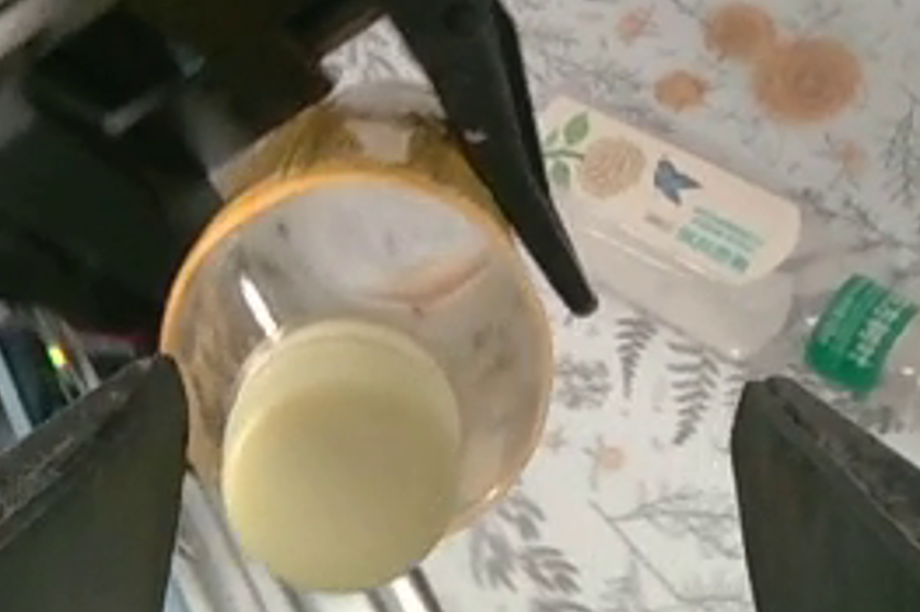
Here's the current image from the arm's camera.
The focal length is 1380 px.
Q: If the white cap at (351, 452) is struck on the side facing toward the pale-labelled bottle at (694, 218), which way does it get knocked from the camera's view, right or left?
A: left
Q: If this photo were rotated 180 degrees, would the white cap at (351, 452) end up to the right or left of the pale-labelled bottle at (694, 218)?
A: right
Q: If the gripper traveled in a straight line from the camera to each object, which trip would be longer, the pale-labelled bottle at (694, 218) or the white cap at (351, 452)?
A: the pale-labelled bottle
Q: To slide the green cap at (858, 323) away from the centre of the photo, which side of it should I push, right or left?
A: left
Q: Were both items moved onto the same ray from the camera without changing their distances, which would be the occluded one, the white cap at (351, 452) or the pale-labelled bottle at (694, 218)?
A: the pale-labelled bottle
